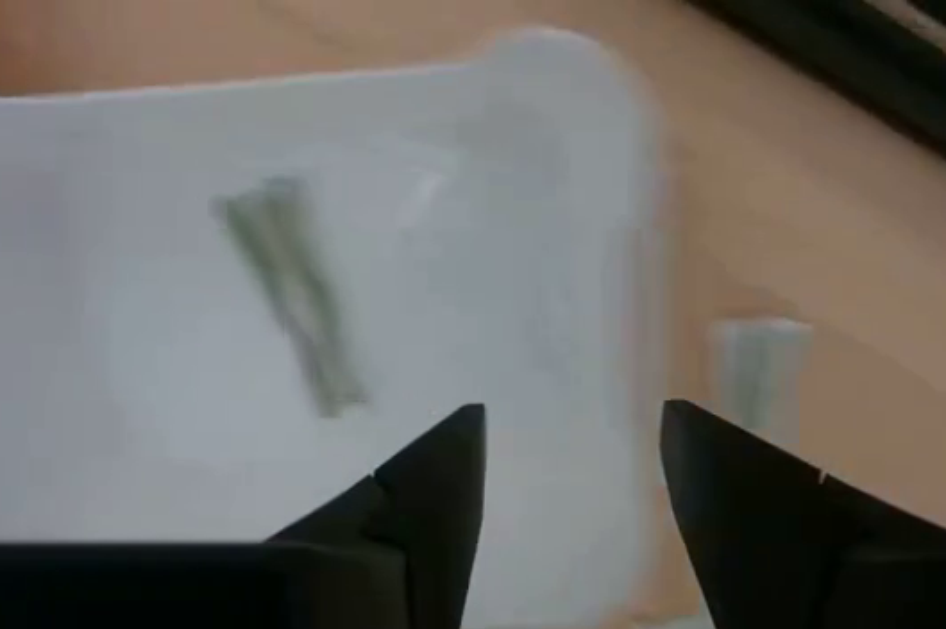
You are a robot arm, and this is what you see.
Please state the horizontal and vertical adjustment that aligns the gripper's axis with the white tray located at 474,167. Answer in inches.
1.0 inches to the left; 1.5 inches up
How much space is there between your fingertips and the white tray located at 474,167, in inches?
About 4.3 inches
